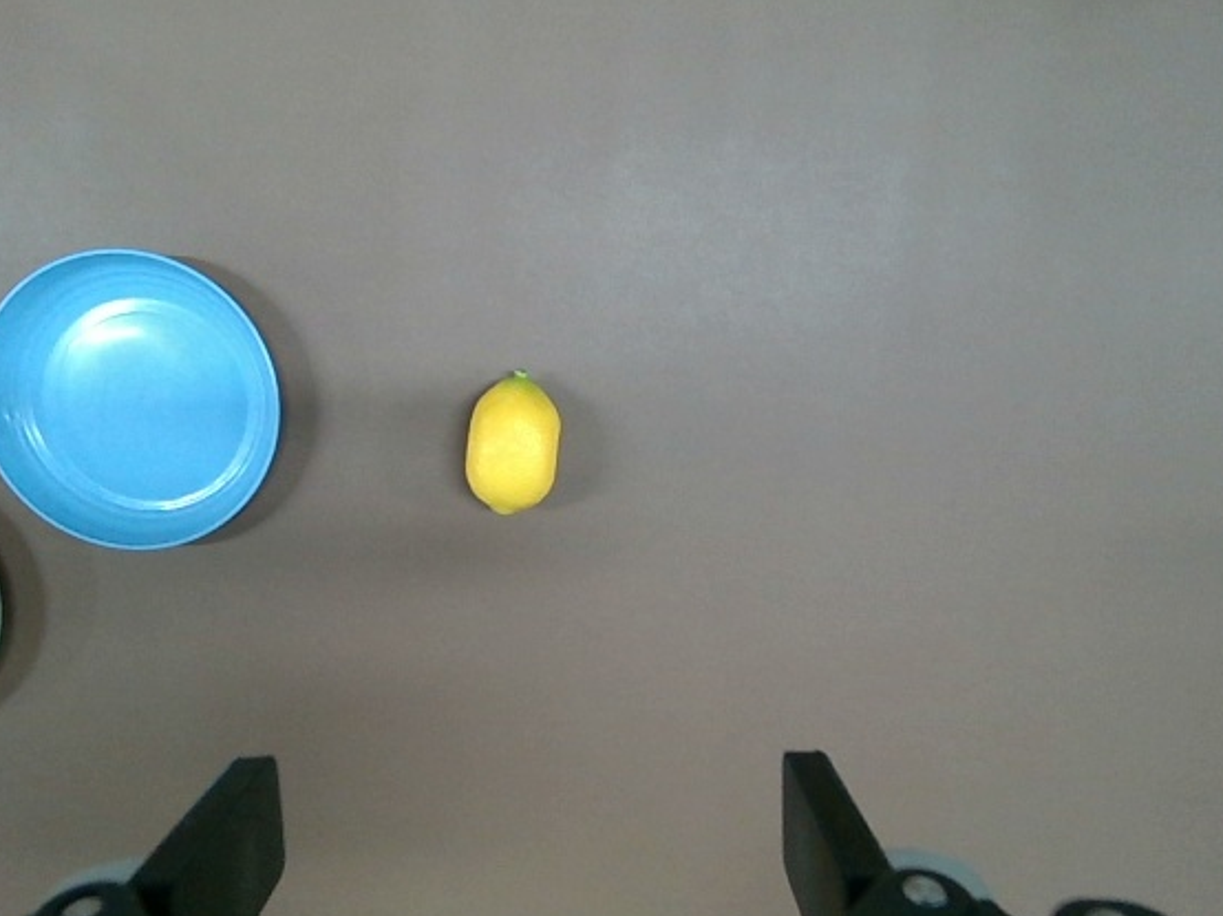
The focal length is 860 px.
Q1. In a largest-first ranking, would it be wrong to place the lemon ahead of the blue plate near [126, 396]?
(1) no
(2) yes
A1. (2)

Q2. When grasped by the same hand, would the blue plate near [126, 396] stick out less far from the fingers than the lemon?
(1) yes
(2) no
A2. (2)

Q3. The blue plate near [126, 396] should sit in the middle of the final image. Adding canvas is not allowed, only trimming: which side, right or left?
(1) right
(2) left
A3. (1)

